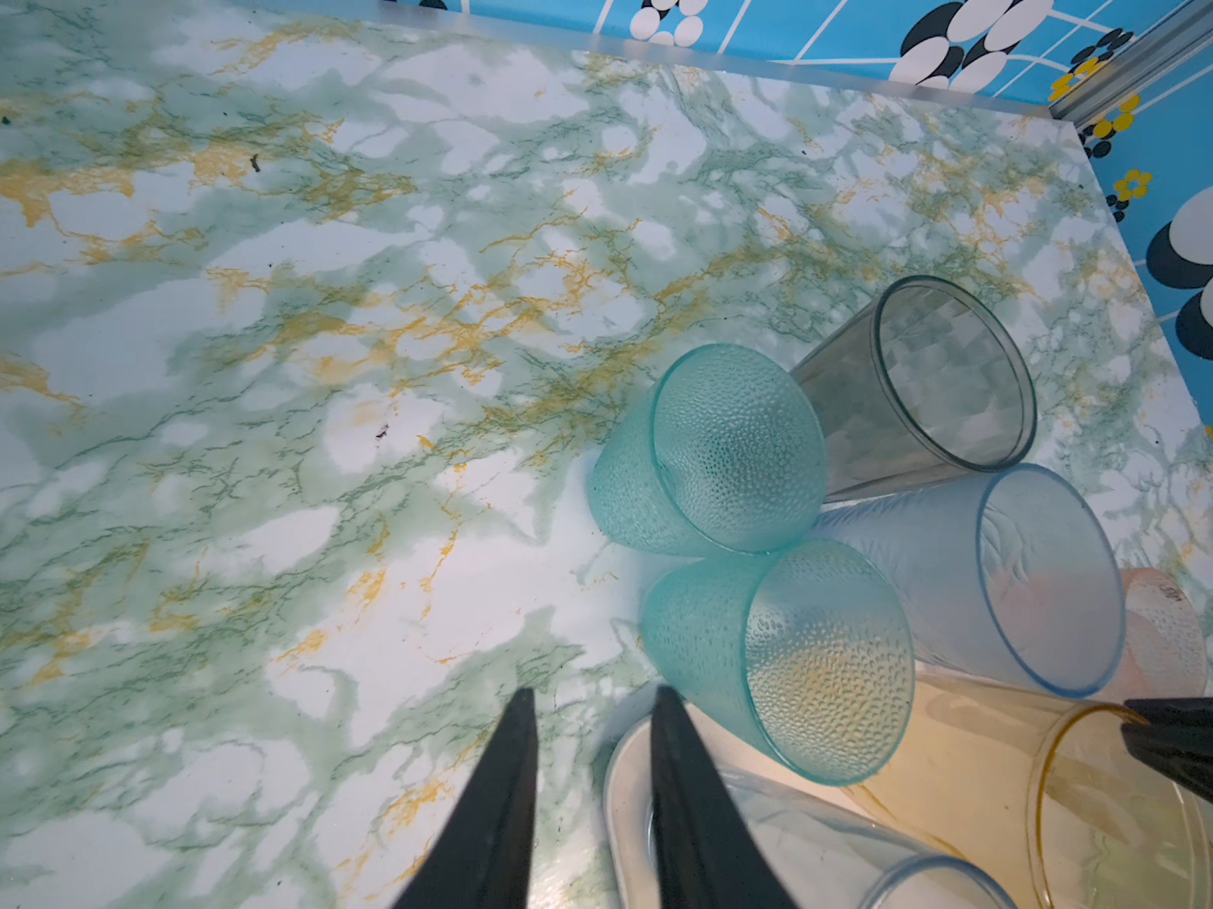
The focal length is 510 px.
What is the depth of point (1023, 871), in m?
0.18
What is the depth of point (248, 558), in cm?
23.4
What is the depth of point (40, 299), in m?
0.23
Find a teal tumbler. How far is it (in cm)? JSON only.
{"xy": [709, 478], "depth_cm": 19.0}
